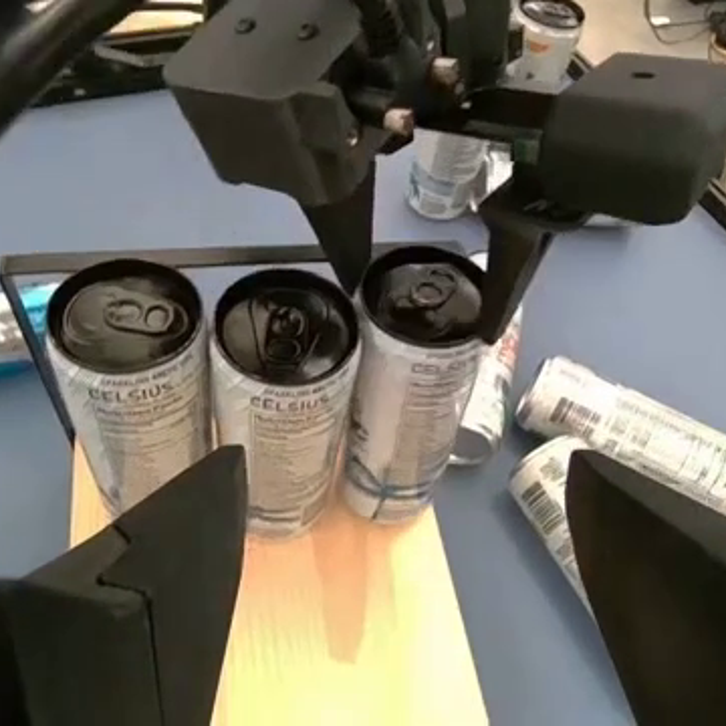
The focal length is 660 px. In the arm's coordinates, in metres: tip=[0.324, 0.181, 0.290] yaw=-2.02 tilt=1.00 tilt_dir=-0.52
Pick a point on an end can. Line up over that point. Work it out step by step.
End can: pixel (414, 384)
Spot straight below the gripper: (326, 706)
Error right in the image ≈ 0.022 m
Error up in the image ≈ 0.095 m
Image right, in the arm's axes = (cos(yaw), sin(yaw)) = (cos(-2.02), sin(-2.02)) = (-0.434, -0.901)
Image up, in the arm's axes = (-sin(yaw), cos(yaw)) = (0.901, -0.434)
Move = error right × image right + error up × image up = 0.022 × (-0.434, -0.901) + 0.095 × (0.901, -0.434) = (0.076, -0.061) m
Goal = tip + move = (0.324, 0.181) + (0.076, -0.061) = (0.400, 0.120) m
Length of the move = √(0.076² + (-0.061)²) = 0.097 m
Lined up before moving (within 0.02 m)? 0.097 ≥ 0.02, so no
